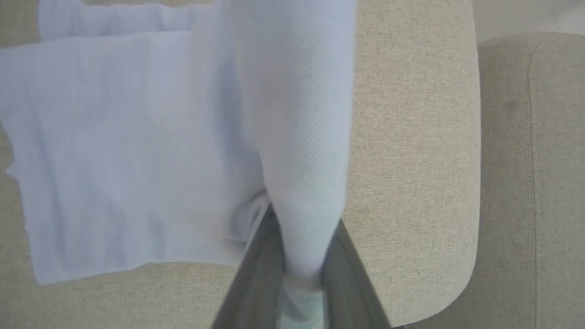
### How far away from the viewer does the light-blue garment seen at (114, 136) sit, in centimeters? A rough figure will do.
Around 16 cm

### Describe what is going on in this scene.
A pale piece of fabric is spread on a beige upholstered surface, seen from above. Part of it is raised close to the camera and looks blurry, with the dark gripper fingers around it near the bottom. Another upholstered section is at the right.

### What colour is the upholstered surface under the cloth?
The upholstered surface is beige.

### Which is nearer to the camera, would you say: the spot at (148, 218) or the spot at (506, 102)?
The spot at (148, 218)

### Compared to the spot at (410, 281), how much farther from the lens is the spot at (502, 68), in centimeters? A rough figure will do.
Around 5 cm

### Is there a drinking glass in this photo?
No, there isn't.

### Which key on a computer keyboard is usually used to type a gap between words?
The space bar.

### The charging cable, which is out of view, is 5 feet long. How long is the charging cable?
The charging cable is 5 feet long.

